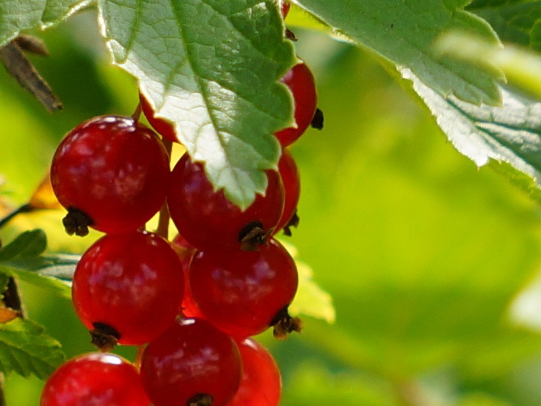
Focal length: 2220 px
> Would you mind estimating how wide the ripe red berry @ (109, 176) is? Reply in plain English.
Around 10 millimeters across.
> how far apart the red currant bunch @ (171, 382) and the ripe red berry @ (109, 176)
Reply in plain English.
Looks like 18 millimeters.
